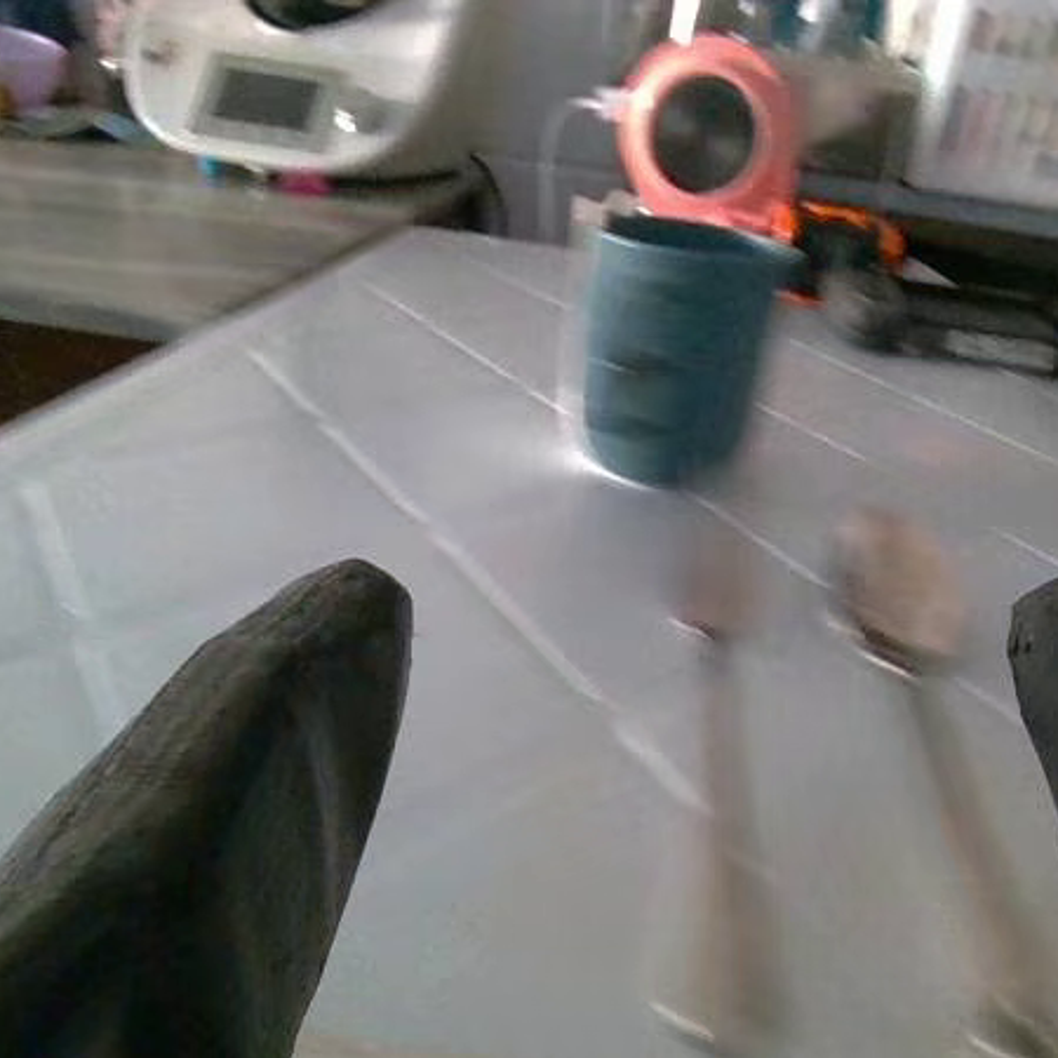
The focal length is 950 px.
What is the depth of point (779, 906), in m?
0.199
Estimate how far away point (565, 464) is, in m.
0.388
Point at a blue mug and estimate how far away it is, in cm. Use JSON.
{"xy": [678, 292], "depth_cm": 32.5}
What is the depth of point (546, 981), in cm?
17.5
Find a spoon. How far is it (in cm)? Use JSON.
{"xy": [899, 588], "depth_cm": 29.7}
